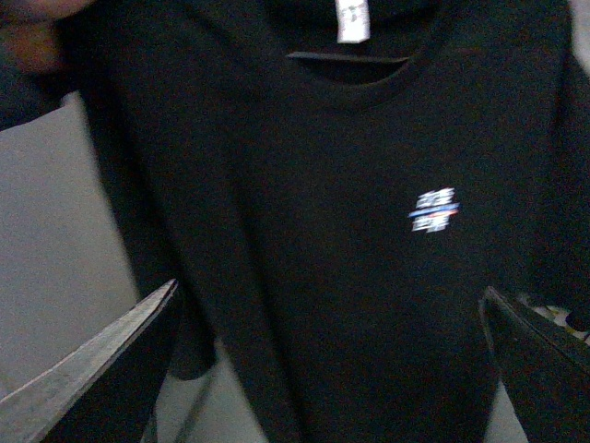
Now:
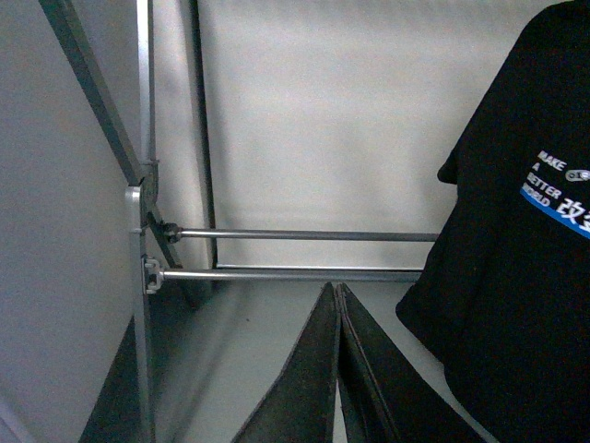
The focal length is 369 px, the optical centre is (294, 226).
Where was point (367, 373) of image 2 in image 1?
on the gripper
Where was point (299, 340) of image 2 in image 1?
on the gripper
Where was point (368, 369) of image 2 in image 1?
on the gripper
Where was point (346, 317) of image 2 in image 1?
on the gripper
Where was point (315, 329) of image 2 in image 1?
on the gripper
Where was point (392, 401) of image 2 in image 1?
on the gripper
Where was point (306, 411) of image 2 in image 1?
on the gripper
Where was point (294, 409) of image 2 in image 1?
on the gripper
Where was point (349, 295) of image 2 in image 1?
on the gripper
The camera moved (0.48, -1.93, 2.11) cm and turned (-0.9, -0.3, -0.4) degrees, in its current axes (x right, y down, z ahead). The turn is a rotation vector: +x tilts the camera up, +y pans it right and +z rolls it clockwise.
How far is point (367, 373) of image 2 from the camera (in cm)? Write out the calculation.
Same point in image 1: it moves with the camera, so can't triangulate
Estimated depth ~ 7.1 cm
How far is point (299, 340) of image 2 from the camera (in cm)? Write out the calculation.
Same point in image 1: it moves with the camera, so can't triangulate
Estimated depth ~ 7.6 cm
